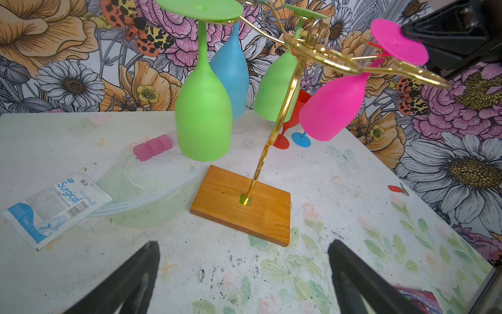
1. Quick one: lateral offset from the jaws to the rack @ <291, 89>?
6.0 centimetres to the right
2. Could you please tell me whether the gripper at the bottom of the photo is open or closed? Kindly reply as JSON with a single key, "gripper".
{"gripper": "open"}
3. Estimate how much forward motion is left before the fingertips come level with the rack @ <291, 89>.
around 17.6 centimetres
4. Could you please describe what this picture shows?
A robot gripper's view of a floral-patterned table where colourful plastic goblets hang upside down from a gold-coloured stand with a wooden base, with a packet lying to the left and flowery wallpaper behind.
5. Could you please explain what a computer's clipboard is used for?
A clipboard temporarily holds text or other data that you have copied or cut so that you can paste it elsewhere.
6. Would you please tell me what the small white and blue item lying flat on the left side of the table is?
It is a packet labelled as sugar.
